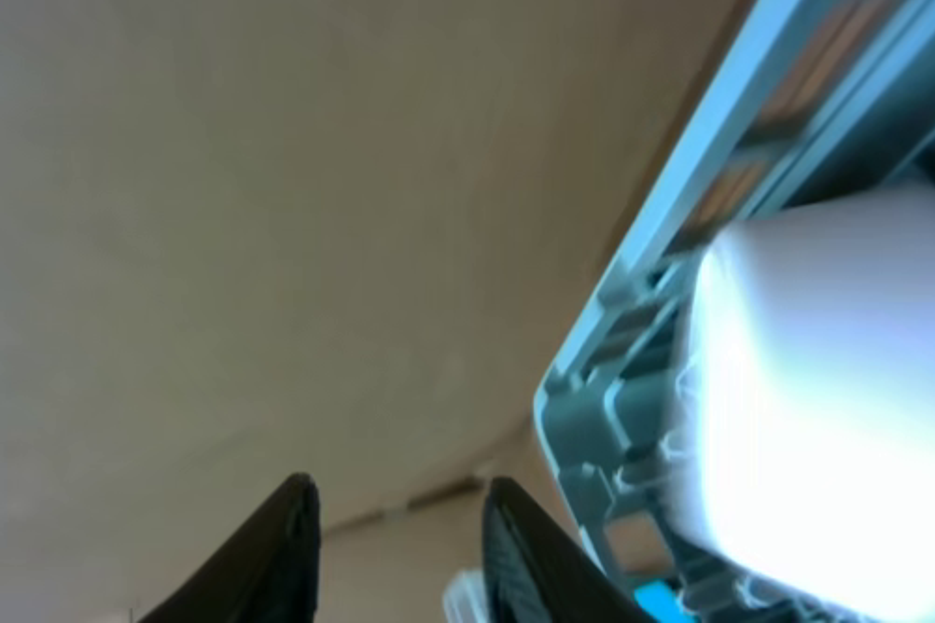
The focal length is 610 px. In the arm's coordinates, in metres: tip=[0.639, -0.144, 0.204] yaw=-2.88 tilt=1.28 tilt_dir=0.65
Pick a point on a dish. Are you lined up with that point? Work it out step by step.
Dish: at (851, 381)
Spot straight below the gripper: right of the picture
Gap right in the picture ~ -0.006 m
Gap up in the picture ~ -0.023 m
Picture right, in the arm's axes = (cos(yaw), sin(yaw)) = (cos(-2.88), sin(-2.88)) = (-0.966, -0.259)
Picture up, in the arm's axes = (-sin(yaw), cos(yaw)) = (0.259, -0.966)
Move = gap right * picture right + gap up * picture up = -0.006 * (-0.966, -0.259) + (-0.023) * (0.259, -0.966) = (0.000, 0.024) m
Target = tip + move = (0.639, -0.144) + (0.000, 0.024) = (0.639, -0.120) m
Distance to move = sqrt(0.000**2 + 0.024**2) = 0.024 m
Lined up (within 0.02 m)? 0.024 >= 0.02, so no
